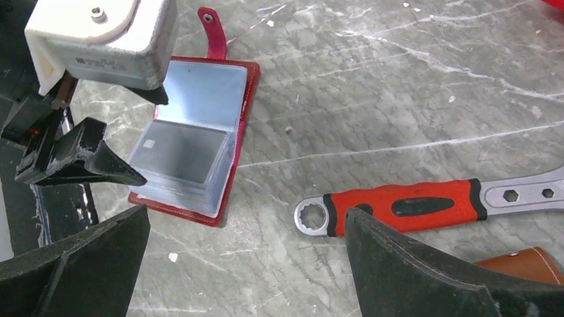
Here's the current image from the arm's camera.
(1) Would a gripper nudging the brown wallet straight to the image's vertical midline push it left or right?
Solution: left
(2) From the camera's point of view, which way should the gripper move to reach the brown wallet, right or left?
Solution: right
